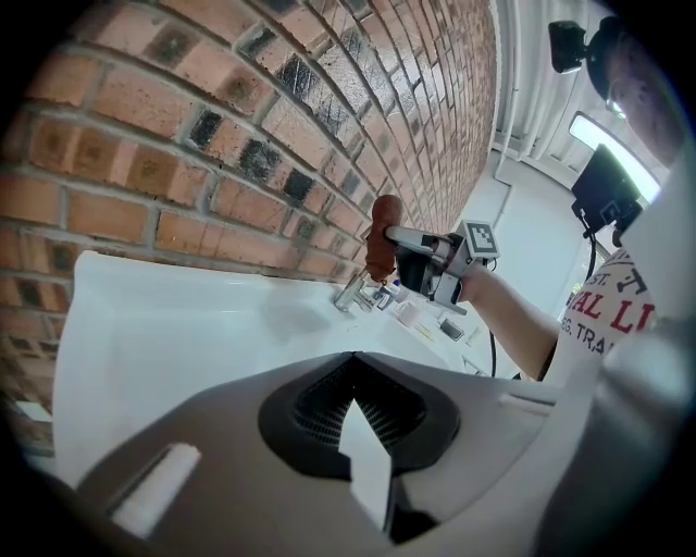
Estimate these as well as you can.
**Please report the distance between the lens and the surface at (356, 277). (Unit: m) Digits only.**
0.432

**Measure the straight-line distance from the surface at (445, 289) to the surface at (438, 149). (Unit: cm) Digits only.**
54.9

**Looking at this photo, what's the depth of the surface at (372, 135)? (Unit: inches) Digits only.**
10.2

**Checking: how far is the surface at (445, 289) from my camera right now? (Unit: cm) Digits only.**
23.1

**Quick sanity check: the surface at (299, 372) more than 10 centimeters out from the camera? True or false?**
false

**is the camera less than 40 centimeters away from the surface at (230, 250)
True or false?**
true

